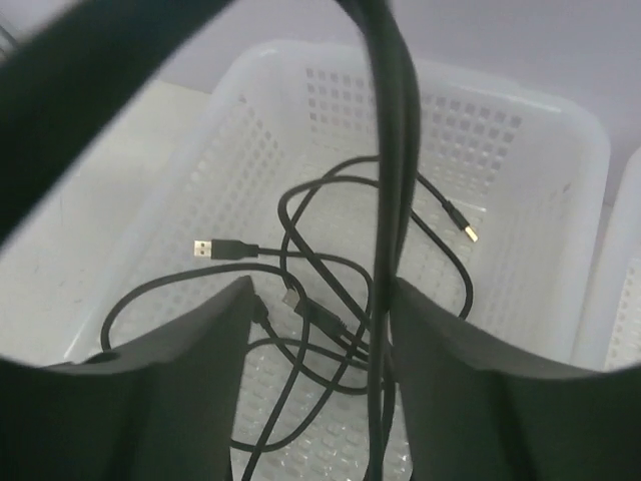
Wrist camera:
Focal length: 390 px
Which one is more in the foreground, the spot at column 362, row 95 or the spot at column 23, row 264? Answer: The spot at column 362, row 95 is closest.
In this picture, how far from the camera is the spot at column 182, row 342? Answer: Looks like 8.6 cm.
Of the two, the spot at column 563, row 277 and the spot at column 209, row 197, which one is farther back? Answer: Looks like the spot at column 209, row 197.
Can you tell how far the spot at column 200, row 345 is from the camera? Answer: Roughly 8.9 cm.
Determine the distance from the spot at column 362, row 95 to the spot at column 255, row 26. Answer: Roughly 10.1 cm in a straight line.
